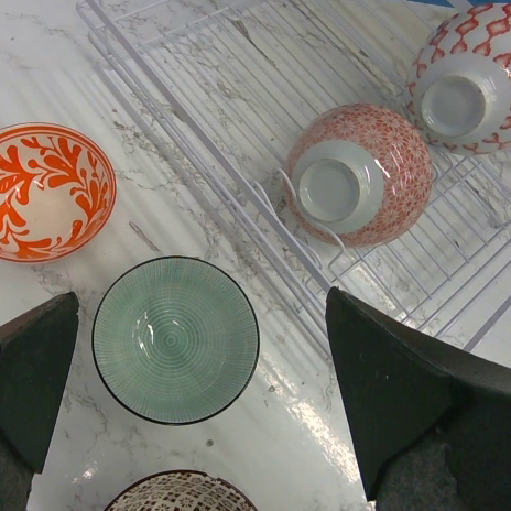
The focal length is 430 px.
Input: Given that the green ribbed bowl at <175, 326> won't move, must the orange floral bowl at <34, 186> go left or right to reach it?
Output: Right.
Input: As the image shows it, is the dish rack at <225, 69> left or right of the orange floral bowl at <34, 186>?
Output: Right.
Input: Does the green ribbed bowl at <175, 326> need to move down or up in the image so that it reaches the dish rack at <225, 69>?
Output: Up.
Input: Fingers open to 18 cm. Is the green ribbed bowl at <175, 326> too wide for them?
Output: Nope.
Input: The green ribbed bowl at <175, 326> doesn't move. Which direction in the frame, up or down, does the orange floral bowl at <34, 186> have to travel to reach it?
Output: Down.
